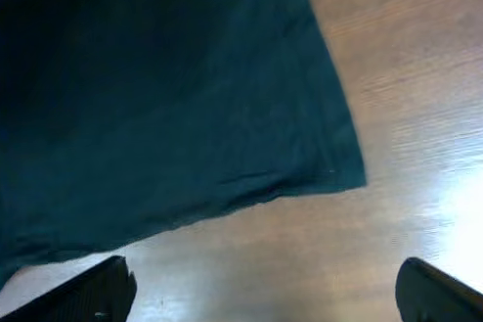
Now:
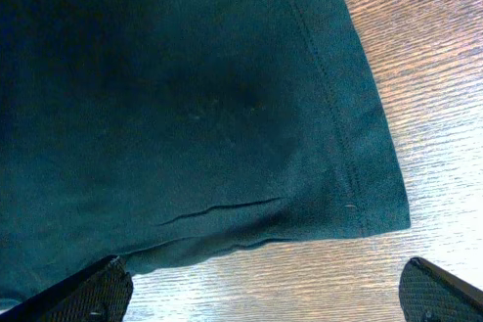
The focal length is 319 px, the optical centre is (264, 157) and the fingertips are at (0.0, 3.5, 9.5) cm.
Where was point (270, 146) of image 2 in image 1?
[281, 136]
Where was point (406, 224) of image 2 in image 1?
[366, 184]
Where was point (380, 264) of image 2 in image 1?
[351, 211]
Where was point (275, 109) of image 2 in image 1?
[285, 113]
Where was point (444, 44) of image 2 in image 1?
[384, 75]
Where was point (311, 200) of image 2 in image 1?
[307, 169]
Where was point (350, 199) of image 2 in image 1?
[331, 167]
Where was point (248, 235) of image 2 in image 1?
[265, 193]
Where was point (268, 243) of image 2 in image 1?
[278, 198]
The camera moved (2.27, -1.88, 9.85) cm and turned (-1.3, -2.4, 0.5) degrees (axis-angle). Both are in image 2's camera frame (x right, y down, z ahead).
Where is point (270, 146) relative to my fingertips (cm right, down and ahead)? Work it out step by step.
Match in image 1: (281, 136)
Lens distortion: small
With the camera's turn undone = (281, 136) rotated by (1.3, 2.4, -0.5) degrees = (294, 128)
Parallax in x = 294 - 270 = 24 px
Pixels from centre = 294 - 264 = 30 px
Depth = (focal length × move right - pixels from centre × move ahead) / parallax = (319 × 2.27 - 30 × 9.85) / 24 = (724.13 - 295.5) / 24 = 428.63 / 24 = 17.9 cm
Right of the camera = (x - centre x) × depth / focal length = (270 - 264) × 17.9 / 319 = 0.3 cm
Down from the camera = (y - centre y) × depth / focal length = (146 - 157) × 17.9 / 319 = -0.6 cm
From the fingertips = (right, down, depth) - fingertips = (0.3, -0.6, 17.9) - (0.0, 3.5, 9.5) = (0.3, -4.1, 8.4) cm
Between the fingers? no
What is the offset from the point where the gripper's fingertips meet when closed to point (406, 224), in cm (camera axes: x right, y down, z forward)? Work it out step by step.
Match in image 1: (366, 184)
Lens distortion: small
With the camera's turn undone = (366, 184) rotated by (1.3, 2.4, -0.5) degrees = (381, 176)
Parallax in y = 176 - 224 = -48 px
Pixels from centre = 176 - 157 = 19 px
Depth = (focal length × move down - pixels from centre × move ahead) / parallax = (319 × (-1.88) - 19 × 9.85) / (-48) = (-599.72 - 187.15) / (-48) = -786.87 / (-48) = 16.4 cm
Right of the camera = (x - centre x) × depth / focal length = (406 - 264) × 16.4 / 319 = 7.3 cm
Down from the camera = (y - centre y) × depth / focal length = (224 - 157) × 16.4 / 319 = 3.4 cm
From the fingertips = (right, down, depth) - fingertips = (7.3, 3.4, 16.4) - (0.0, 3.5, 9.5) = (7.3, -0.1, 6.9) cm
Between the fingers? no
